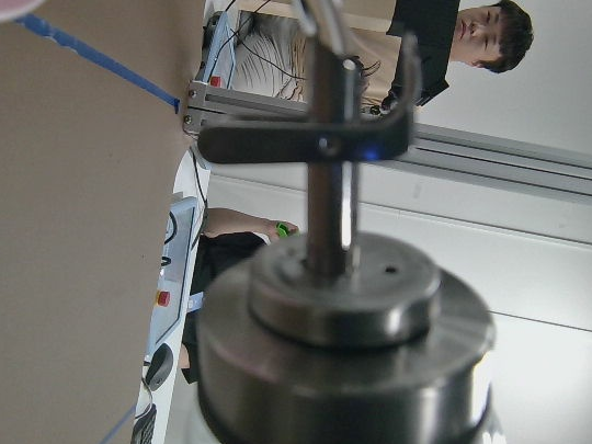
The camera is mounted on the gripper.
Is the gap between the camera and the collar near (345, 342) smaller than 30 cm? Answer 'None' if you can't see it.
Yep
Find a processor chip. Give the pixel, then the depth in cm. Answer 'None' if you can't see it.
None
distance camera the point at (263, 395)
~13.3 cm
